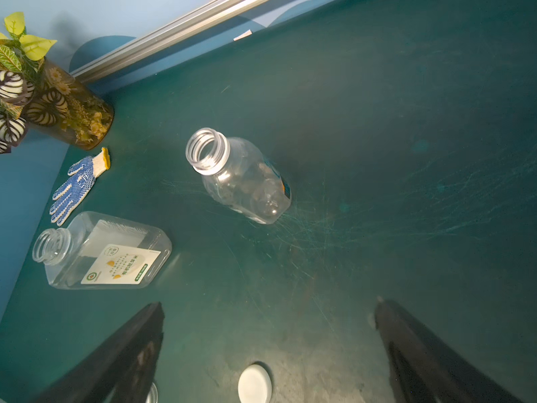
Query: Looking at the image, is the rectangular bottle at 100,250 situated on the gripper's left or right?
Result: left
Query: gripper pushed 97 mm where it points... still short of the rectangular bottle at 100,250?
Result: yes
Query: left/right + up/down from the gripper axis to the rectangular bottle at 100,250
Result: 221 mm to the left, then 113 mm down
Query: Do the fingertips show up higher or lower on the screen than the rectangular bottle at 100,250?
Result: lower
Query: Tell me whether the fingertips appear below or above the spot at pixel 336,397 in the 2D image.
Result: above
